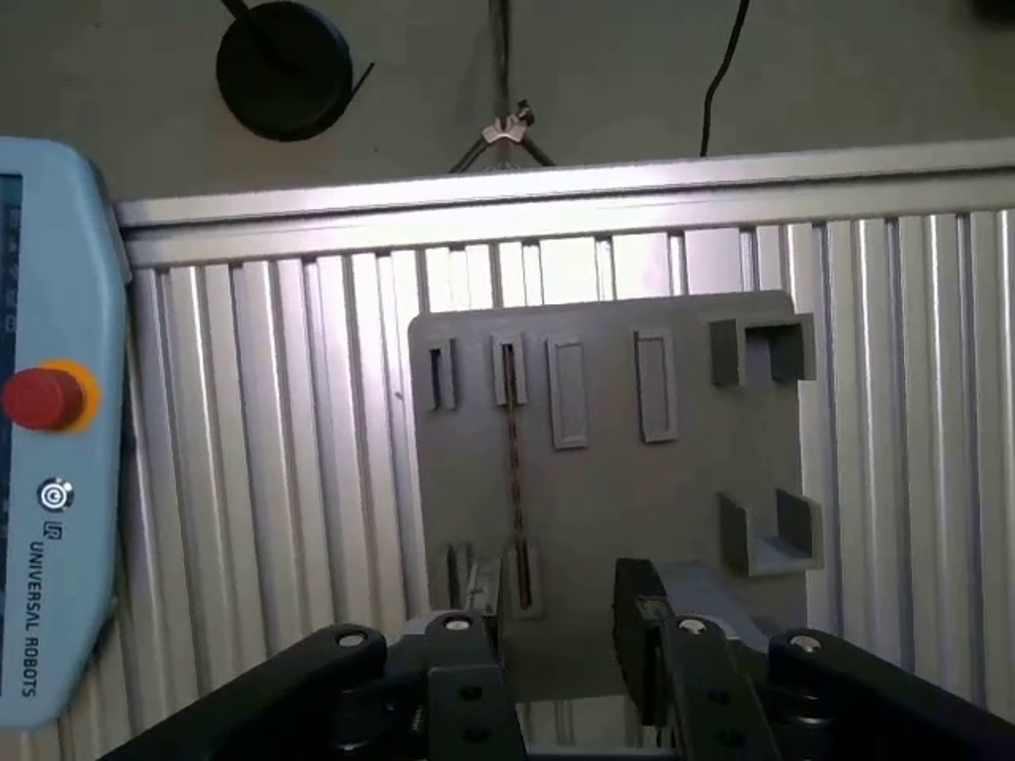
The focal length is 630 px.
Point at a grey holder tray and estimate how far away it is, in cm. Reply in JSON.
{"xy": [657, 416], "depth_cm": 32.9}
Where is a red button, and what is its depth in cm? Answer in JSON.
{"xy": [43, 397], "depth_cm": 28.6}
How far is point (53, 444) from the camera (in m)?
0.305
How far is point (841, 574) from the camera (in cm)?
34.9
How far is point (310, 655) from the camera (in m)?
0.103
